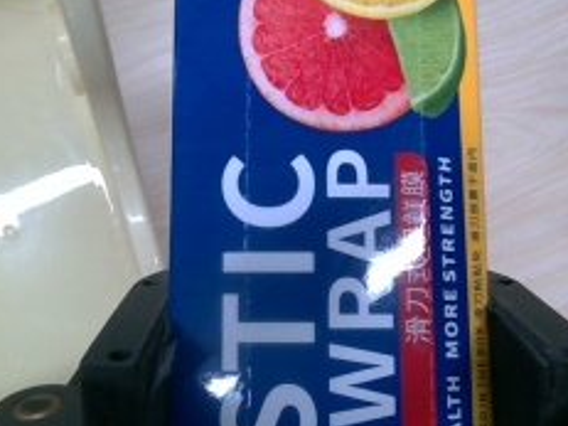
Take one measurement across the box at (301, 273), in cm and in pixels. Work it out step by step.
Real size ≈ 5.2 cm
Endpoints: (170, 273), (488, 273)
Size in the image = 488 - 170 = 318 px
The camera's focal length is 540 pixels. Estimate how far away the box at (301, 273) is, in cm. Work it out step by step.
Distance from the camera = focal length · real size / size in the image = 540 · 5.2 / 318 = 8.8 cm
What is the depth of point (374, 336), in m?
0.09
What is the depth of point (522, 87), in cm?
39.2
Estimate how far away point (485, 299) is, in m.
0.09
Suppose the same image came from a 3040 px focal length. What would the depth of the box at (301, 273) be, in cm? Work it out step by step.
Distance from the camera = focal length · real size / size in the image = 3040 · 5.2 / 318 = 49.7 cm
